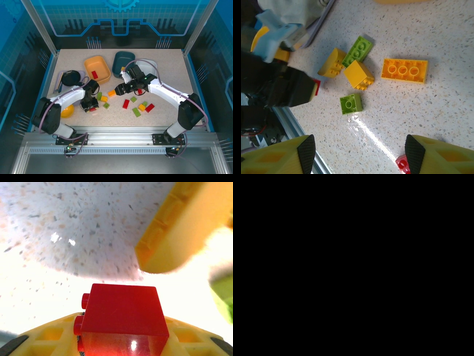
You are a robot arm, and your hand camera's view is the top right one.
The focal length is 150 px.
### Could you estimate how far the yellow cube seen at [358, 75] is from the camera (cm)? Just the number.
23.7

### Could you estimate how far the yellow half-round seen at [332, 64] is from the camera (cm)? Just the number.
26.8

### Could you estimate how far the orange brick seen at [404, 71] is from the camera (cm)? Just the number.
21.3

